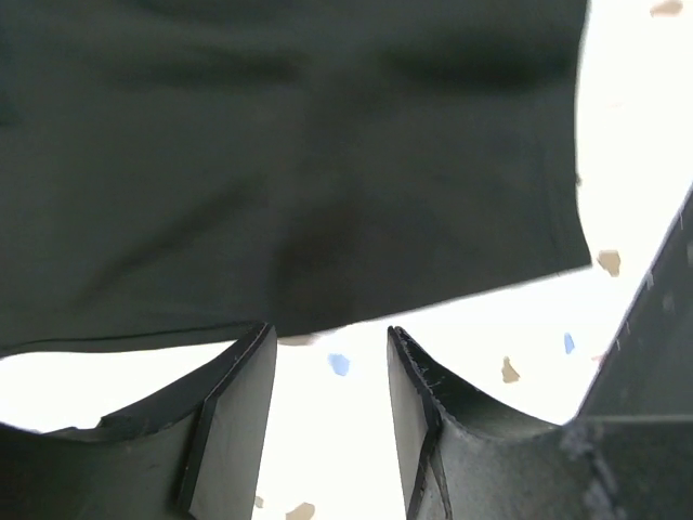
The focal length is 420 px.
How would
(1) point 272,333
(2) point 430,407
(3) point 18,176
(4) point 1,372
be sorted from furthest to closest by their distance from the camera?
1. (4) point 1,372
2. (3) point 18,176
3. (1) point 272,333
4. (2) point 430,407

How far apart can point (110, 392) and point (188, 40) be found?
161 millimetres

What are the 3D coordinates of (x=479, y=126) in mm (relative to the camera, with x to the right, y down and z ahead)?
(54, -59, 180)

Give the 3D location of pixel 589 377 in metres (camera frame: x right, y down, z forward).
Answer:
(0.127, 0.061, 0.225)

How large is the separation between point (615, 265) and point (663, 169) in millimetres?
49

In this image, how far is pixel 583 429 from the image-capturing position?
33 mm

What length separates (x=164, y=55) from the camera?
16.0cm

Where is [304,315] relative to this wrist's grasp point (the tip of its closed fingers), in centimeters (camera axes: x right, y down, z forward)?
(-1.5, 0.0, 4.9)

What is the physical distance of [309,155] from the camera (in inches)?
6.95

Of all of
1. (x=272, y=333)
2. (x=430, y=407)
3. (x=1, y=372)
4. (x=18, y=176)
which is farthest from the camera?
(x=1, y=372)

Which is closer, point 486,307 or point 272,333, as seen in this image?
point 272,333

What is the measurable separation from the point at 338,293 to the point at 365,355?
0.036 meters

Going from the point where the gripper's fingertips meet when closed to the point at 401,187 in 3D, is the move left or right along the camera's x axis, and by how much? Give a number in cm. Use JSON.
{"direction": "right", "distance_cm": 2.9}

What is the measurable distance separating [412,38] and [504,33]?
0.123 feet

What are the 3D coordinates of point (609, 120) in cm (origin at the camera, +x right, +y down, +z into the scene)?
(11.3, -6.3, 18.5)

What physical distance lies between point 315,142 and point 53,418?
0.590 ft

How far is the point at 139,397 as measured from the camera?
20.1cm

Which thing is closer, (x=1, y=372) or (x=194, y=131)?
(x=194, y=131)

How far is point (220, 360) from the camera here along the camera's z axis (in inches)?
4.24

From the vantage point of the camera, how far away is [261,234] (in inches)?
7.25

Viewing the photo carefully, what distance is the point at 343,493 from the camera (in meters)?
0.231

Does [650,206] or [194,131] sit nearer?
[194,131]

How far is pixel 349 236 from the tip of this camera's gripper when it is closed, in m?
0.055

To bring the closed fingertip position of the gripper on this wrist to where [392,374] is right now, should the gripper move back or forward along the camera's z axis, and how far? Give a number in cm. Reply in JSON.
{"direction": "back", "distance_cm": 2.1}

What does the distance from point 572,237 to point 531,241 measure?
21mm

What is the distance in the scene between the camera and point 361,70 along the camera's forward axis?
16.9cm

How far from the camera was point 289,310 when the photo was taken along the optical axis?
19.6 centimetres
